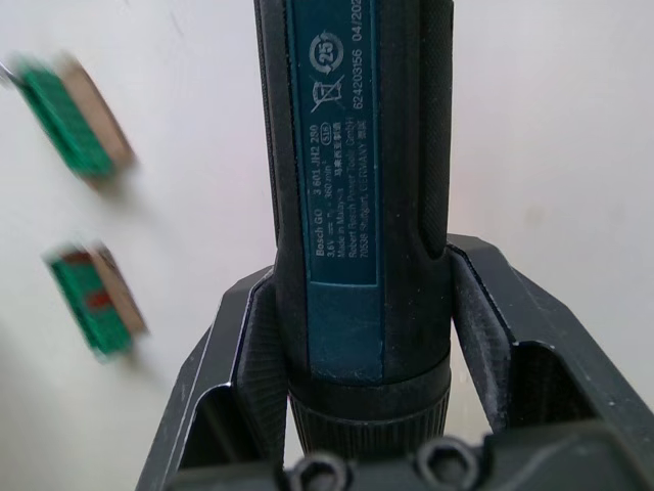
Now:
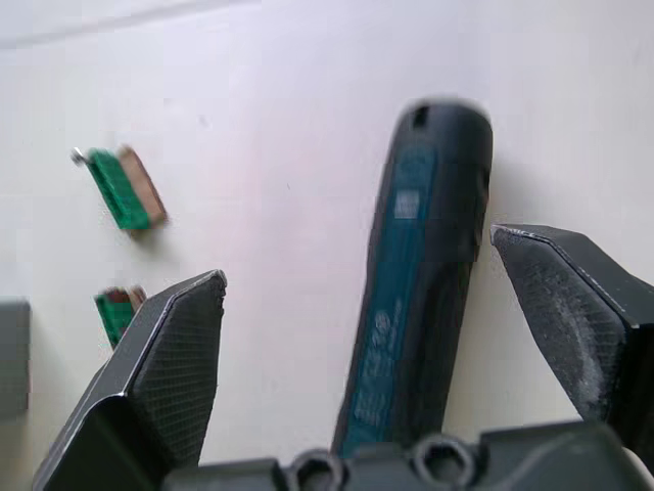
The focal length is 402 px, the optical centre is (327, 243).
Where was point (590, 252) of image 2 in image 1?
on the gripper
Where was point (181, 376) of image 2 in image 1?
on the gripper
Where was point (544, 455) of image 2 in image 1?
on the gripper
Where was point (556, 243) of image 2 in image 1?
on the gripper
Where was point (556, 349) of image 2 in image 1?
on the gripper
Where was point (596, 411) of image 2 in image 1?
on the gripper
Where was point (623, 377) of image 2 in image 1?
on the gripper
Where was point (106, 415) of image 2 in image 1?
on the gripper
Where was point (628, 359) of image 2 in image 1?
on the gripper
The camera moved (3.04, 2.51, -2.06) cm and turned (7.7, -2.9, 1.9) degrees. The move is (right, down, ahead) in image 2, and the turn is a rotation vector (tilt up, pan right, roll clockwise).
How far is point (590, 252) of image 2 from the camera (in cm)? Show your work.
In image 1: it moves with the camera, so can't triangulate
Depth ≈ 7.3 cm
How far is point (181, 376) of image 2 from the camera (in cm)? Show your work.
In image 1: it moves with the camera, so can't triangulate
Depth ≈ 7.2 cm
